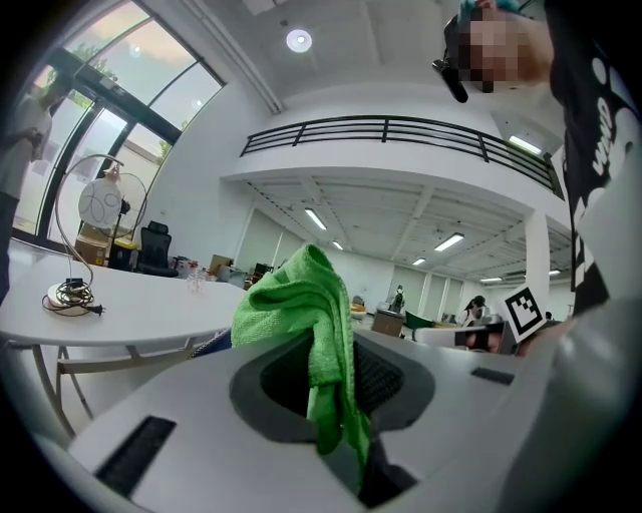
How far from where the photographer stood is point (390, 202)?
2593mm

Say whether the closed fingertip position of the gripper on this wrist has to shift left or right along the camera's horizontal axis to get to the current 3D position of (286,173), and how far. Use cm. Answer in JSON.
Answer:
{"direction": "left", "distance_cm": 59.9}

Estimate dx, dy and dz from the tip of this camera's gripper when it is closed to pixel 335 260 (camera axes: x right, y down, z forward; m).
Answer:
(0.442, 0.074, 5.696)

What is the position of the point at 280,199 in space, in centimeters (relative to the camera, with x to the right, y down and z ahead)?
(-117.1, -153.6, 384.9)

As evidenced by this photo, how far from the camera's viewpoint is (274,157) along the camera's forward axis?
2.21 m

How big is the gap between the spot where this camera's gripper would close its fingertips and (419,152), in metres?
2.18

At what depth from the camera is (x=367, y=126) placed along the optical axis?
1924mm

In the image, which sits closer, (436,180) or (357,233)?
(436,180)

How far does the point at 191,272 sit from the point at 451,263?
684.7cm

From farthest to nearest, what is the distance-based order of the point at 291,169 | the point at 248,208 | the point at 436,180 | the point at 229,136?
the point at 248,208
the point at 229,136
the point at 291,169
the point at 436,180

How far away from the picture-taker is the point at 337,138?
2.04 metres

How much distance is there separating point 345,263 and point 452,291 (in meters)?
4.52

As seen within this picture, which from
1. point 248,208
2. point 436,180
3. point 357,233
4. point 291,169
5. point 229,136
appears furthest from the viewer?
point 357,233

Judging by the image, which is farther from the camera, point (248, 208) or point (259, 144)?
point (248, 208)

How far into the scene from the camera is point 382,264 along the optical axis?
5.33 meters

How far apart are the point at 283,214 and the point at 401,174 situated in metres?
3.99

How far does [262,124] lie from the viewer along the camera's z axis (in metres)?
3.04

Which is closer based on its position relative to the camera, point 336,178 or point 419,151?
point 419,151

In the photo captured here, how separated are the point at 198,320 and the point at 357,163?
204.0 cm

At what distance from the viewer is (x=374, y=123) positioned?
6.144ft

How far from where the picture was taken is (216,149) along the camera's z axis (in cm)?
235.7

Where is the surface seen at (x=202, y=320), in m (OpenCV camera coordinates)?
(-0.444, 0.232, 0.441)

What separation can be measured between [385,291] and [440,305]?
2.43 meters

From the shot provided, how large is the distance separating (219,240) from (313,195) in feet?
7.62

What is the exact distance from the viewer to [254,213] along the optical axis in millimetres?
3810

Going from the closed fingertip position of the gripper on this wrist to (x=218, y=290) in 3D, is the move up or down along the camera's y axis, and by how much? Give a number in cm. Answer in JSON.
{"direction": "down", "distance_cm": 16.2}

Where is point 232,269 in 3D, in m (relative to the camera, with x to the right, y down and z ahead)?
(-1.983, 0.267, 2.981)
